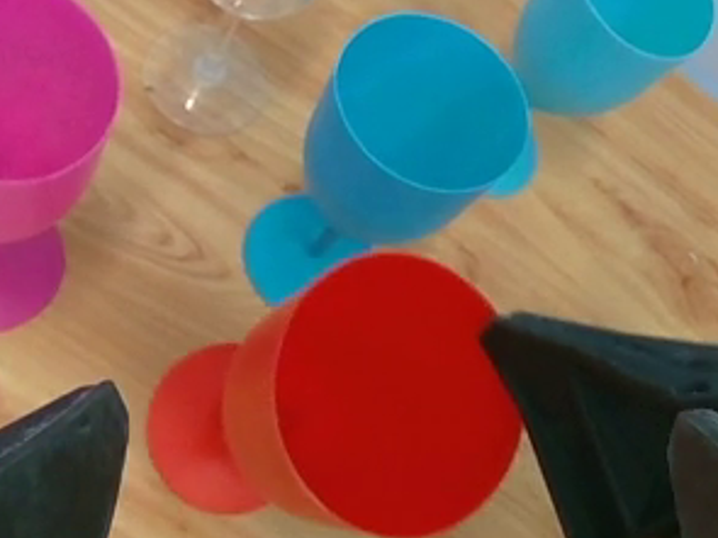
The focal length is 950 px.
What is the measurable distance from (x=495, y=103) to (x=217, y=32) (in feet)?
0.69

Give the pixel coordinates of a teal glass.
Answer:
[619, 6]

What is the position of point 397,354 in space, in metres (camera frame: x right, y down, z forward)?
(0.012, 0.027, 0.300)

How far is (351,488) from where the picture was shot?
0.29 metres

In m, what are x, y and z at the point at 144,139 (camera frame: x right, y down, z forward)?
(-0.114, -0.068, 0.514)

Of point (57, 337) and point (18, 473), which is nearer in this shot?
point (18, 473)

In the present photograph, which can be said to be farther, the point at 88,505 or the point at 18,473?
the point at 88,505

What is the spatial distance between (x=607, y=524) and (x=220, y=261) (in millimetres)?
292

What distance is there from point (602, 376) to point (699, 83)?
49.6 cm

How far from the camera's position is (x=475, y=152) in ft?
1.38

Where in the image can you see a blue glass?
(419,127)

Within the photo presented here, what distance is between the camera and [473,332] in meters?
0.30

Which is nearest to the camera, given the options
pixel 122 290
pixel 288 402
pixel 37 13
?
pixel 288 402

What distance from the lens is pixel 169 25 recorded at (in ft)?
1.78

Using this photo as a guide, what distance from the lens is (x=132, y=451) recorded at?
452mm

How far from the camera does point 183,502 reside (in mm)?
439

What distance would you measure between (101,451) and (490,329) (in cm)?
16.9

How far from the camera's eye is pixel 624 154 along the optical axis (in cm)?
63.6

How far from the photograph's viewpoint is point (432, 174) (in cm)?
44.6
